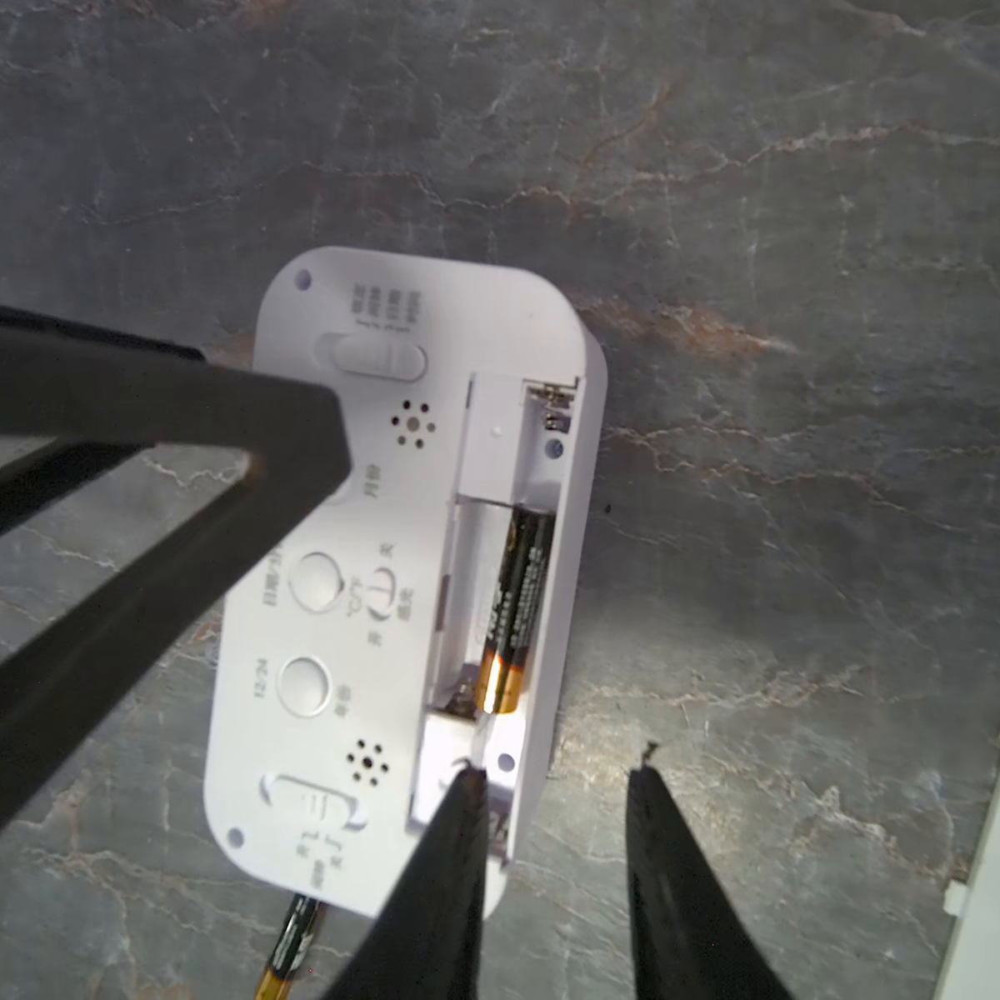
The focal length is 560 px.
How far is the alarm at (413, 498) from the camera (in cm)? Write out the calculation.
Actual size ≈ 13.5 cm
Endpoints: (363, 913), (443, 260)
Apparent size = √((443 - 363)² + (913 - 260)²) = 658 px
Depth = focal length · actual size / apparent size = 560 · 13.5 / 658 = 11.5 cm
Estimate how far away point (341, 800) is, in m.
0.125
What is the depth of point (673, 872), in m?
0.071
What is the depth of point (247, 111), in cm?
17.5
